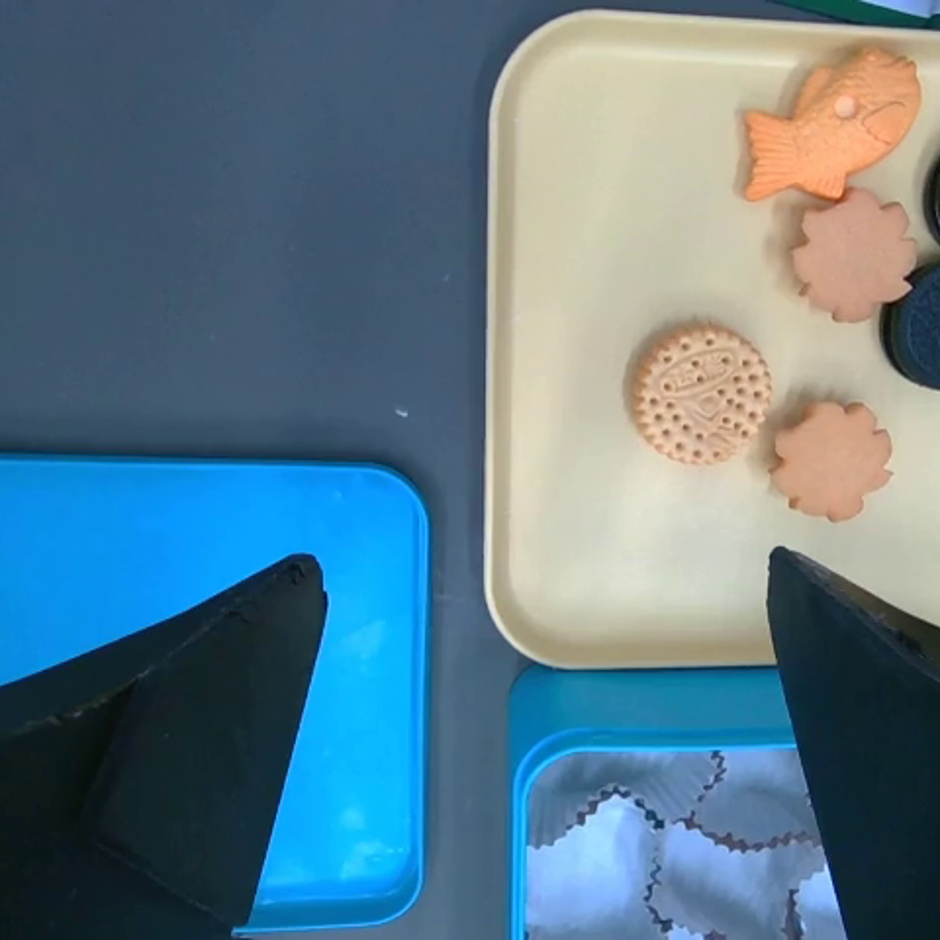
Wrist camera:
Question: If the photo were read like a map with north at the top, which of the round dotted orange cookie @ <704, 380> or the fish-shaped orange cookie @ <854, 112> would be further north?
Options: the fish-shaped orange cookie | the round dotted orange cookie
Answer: the fish-shaped orange cookie

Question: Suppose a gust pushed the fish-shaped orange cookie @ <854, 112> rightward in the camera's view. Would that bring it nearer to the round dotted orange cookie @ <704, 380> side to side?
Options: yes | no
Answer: no

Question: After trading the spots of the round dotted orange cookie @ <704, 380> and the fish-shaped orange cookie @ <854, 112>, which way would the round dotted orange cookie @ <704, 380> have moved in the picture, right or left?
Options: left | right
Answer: right

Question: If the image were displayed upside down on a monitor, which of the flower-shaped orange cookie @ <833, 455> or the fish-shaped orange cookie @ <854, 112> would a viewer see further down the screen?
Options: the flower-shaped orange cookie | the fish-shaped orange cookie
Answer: the fish-shaped orange cookie

